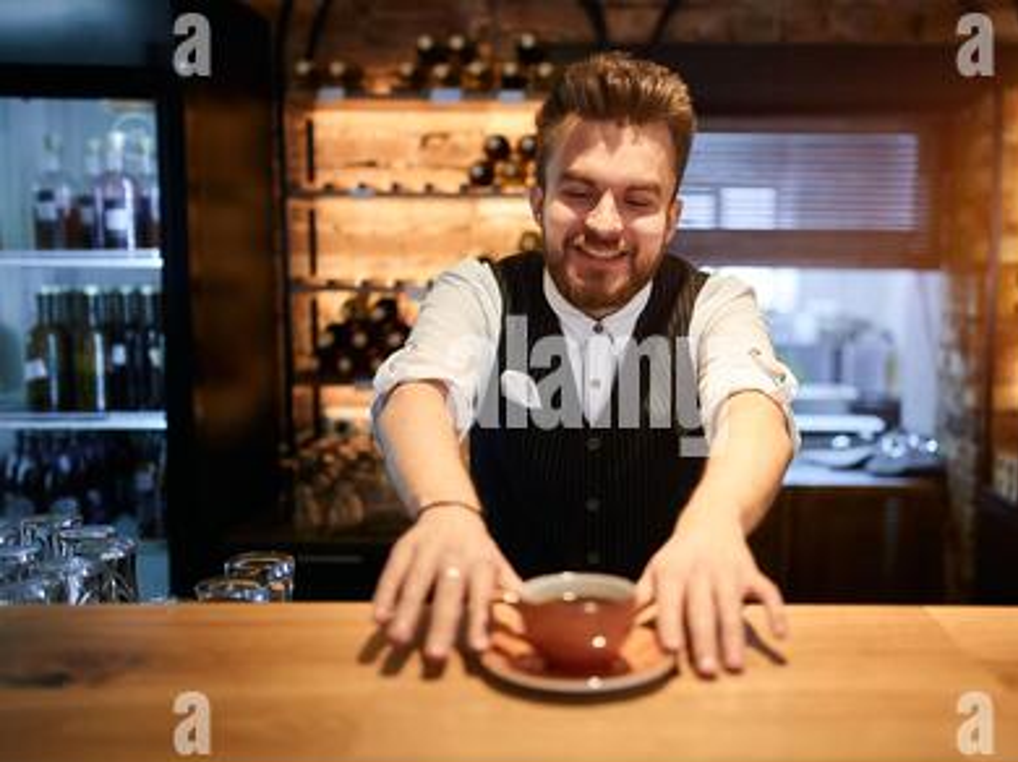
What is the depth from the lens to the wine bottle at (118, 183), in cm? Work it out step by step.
Opposite edges: (116, 130), (119, 248)
True span across the view: about 37.7 cm
Apparent span = sqrt((119 - 116)^2 + (248 - 130)^2) = 118 px
Focal length: about 1080 px
Depth = focal length * true span / apparent span = 1080 * 37.7 / 118 = 345.1 cm
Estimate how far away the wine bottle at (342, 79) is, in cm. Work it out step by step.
Opposite edges: (326, 77), (363, 77)
True span across the view: about 12.5 cm
Apparent span = 363 - 326 = 37 px
Depth = focal length * true span / apparent span = 1080 * 12.5 / 37 = 364.9 cm
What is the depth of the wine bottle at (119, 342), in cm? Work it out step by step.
Opposite edges: (119, 289), (118, 410)
True span across the view: about 39.3 cm
Apparent span = sqrt((119 - 118)^2 + (410 - 289)^2) = 121 px
Depth = focal length * true span / apparent span = 1080 * 39.3 / 121 = 350.8 cm
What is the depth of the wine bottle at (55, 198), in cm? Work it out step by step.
Opposite edges: (52, 132), (52, 250)
True span across the view: about 38.1 cm
Apparent span = 250 - 132 = 118 px
Depth = focal length * true span / apparent span = 1080 * 38.1 / 118 = 348.7 cm
